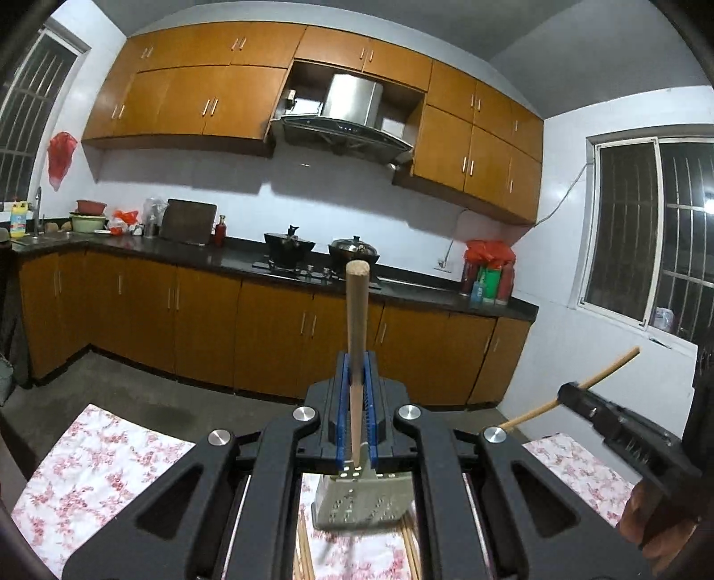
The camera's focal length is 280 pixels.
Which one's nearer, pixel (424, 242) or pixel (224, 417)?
Pixel (224, 417)
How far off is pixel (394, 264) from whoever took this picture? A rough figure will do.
7 ft
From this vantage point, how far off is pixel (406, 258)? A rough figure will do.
7 ft
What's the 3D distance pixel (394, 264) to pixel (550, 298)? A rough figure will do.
4 ft
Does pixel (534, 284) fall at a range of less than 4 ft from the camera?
No
